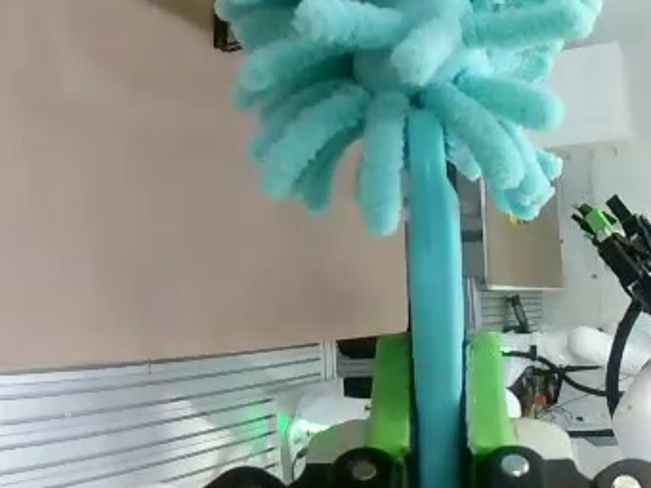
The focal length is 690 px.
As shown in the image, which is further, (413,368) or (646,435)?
(646,435)

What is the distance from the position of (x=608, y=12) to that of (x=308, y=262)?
2.96m

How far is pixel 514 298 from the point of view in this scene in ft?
8.29

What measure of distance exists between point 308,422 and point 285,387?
0.07m

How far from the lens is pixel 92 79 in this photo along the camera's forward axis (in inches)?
29.20

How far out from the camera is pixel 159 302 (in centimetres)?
81.7

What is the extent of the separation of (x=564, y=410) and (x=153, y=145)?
2.41 metres

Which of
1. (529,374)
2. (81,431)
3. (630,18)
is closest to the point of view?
(81,431)

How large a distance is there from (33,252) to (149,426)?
0.39 m

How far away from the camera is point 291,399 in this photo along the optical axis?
1.26 m

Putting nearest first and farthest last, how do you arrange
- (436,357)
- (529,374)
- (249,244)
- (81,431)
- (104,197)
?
(436,357), (104,197), (81,431), (249,244), (529,374)

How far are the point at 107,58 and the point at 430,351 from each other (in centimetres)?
73.0

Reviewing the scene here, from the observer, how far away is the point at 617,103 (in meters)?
2.45

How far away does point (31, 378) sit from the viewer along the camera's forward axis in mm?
801

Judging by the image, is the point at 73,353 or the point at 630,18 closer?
the point at 73,353

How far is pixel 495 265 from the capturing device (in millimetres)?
2236

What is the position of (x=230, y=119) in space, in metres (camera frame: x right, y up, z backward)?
(-0.136, 0.172, -0.954)

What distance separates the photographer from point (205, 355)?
2.881ft

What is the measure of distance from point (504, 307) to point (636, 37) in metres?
2.00

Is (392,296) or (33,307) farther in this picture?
(392,296)

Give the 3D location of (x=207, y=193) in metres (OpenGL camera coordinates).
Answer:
(-0.157, 0.065, -0.906)

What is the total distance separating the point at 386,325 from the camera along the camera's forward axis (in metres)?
1.33

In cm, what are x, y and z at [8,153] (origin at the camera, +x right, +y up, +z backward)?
(-31.9, 8.5, -64.1)
